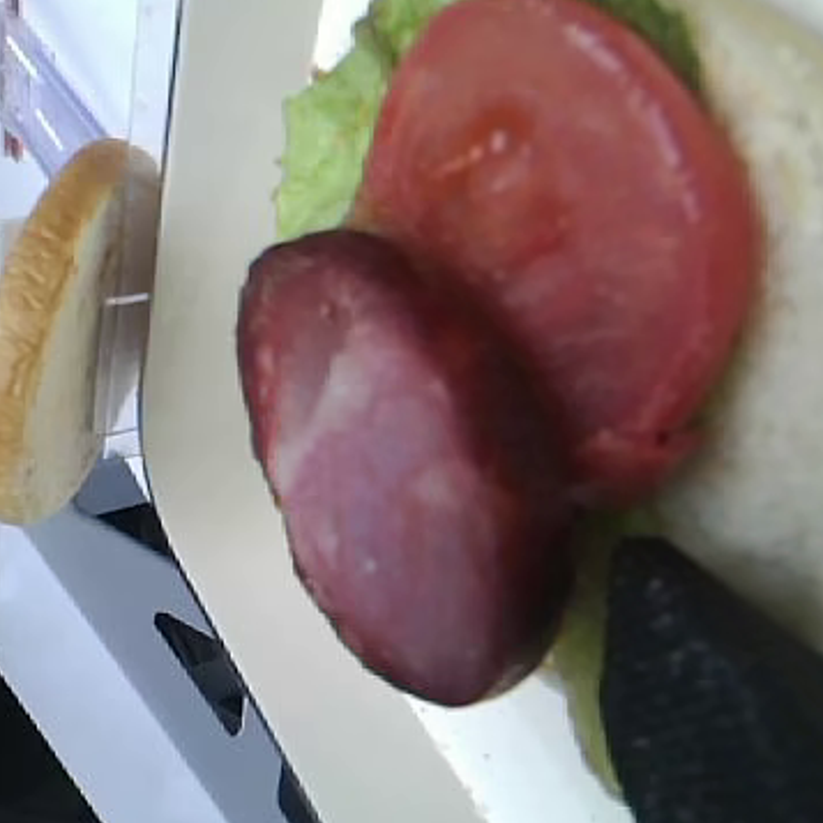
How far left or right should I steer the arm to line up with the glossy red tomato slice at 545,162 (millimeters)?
right: 27

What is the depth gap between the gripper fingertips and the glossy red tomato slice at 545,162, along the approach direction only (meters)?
0.017

